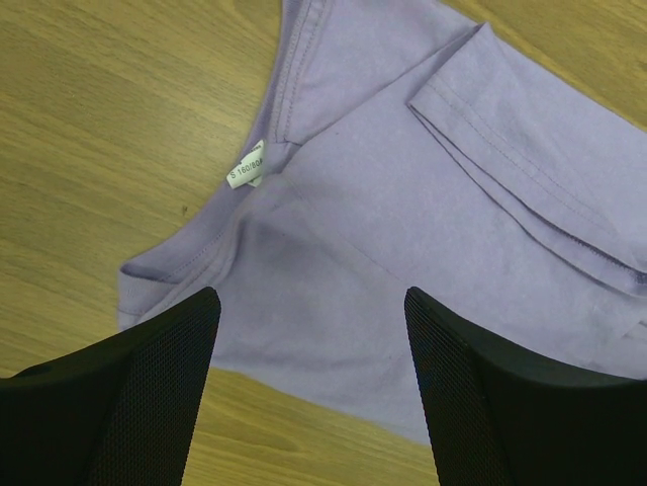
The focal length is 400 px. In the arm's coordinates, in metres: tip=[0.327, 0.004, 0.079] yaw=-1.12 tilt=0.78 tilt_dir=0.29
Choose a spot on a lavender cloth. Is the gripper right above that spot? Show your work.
Lavender cloth: pixel (435, 162)
Where the gripper would land: (297, 263)
Error right in the picture ~ 0.077 m
Error up in the picture ~ 0.055 m
Picture right, in the arm's axes = (cos(yaw), sin(yaw)) = (cos(-1.12), sin(-1.12)) = (0.436, -0.900)
Picture up, in the arm's axes = (-sin(yaw), cos(yaw)) = (0.900, 0.436)
Move = error right * picture right + error up * picture up = 0.077 * (0.436, -0.900) + 0.055 * (0.900, 0.436) = (0.083, -0.045) m
Target = tip + move = (0.327, 0.004) + (0.083, -0.045) = (0.410, -0.041) m
Distance to move = sqrt(0.083**2 + (-0.045)**2) = 0.094 m
Lined up (within 0.02 m)? 0.094 >= 0.02, so no
